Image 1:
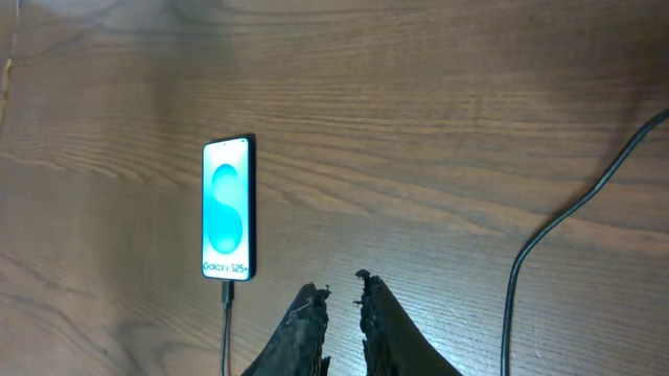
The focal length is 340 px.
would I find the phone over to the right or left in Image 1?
Left
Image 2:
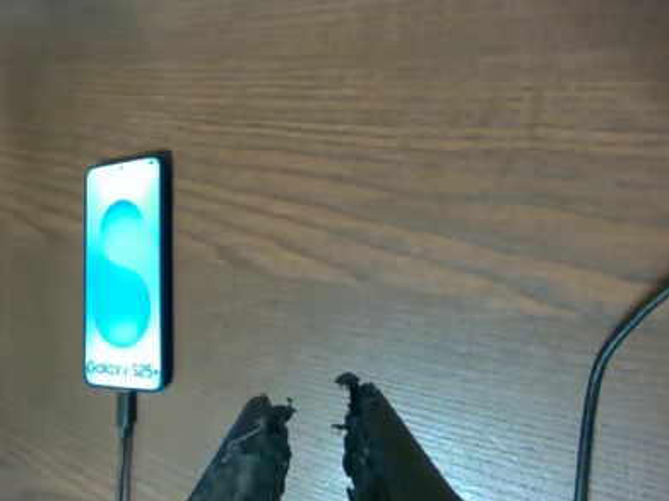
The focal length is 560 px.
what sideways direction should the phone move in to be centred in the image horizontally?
Right
